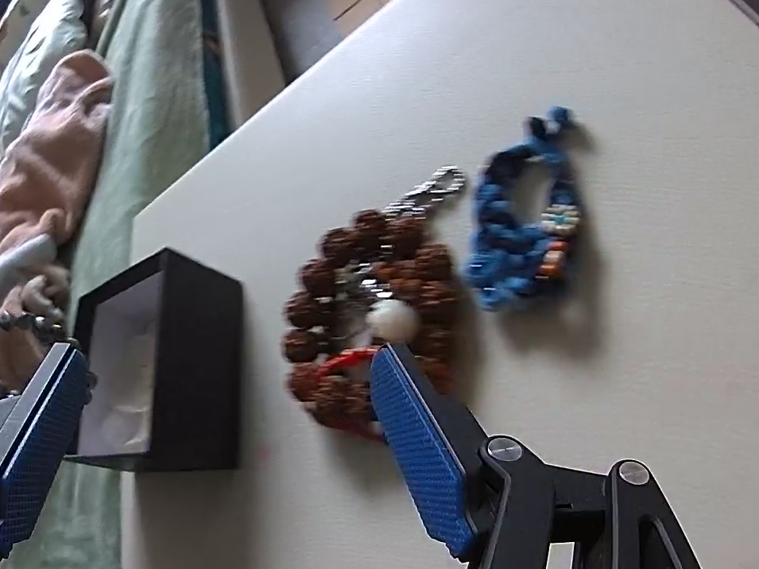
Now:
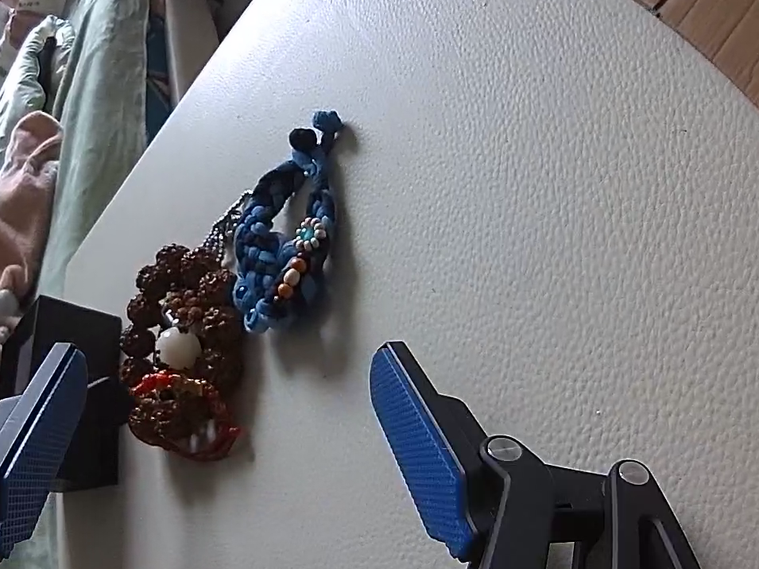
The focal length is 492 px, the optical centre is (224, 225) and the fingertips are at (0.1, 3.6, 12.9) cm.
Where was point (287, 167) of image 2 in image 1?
[517, 151]
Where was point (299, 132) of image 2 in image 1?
[534, 120]
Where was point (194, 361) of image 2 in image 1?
[415, 337]
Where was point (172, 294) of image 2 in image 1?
[380, 263]
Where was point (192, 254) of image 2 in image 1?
[406, 223]
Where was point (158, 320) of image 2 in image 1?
[338, 289]
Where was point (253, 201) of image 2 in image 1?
[483, 179]
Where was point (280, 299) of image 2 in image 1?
[546, 279]
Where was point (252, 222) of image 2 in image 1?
[492, 200]
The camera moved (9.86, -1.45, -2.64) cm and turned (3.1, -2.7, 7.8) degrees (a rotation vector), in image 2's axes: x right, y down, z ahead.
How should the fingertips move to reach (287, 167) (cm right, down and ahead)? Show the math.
Same point in image 1: (517, 151)
Lens distortion: too large to triangulate
Estimated depth ≈ 19.7 cm
Right of the camera = (x - centre x) · depth / focal length = (287 - 224) · 19.7 / 492 = 2.5 cm
Down from the camera = (y - centre y) · depth / focal length = (167 - 225) · 19.7 / 492 = -2.3 cm
From the fingertips = (right, down, depth) - fingertips = (2.5, -2.3, 19.7) - (0.1, 3.6, 12.9) = (2.4, -5.9, 6.8) cm
If I closed now, would that point be between the fingertips? no
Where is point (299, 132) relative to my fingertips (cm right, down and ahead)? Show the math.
Same point in image 1: (534, 120)
Lens distortion: too large to triangulate
Estimated depth ≈ 19.1 cm
Right of the camera = (x - centre x) · depth / focal length = (299 - 224) · 19.1 / 492 = 2.9 cm
Down from the camera = (y - centre y) · depth / focal length = (132 - 225) · 19.1 / 492 = -3.6 cm
From the fingertips = (right, down, depth) - fingertips = (2.9, -3.6, 19.1) - (0.1, 3.6, 12.9) = (2.8, -7.2, 6.2) cm
If I closed now, would that point be between the fingertips? no
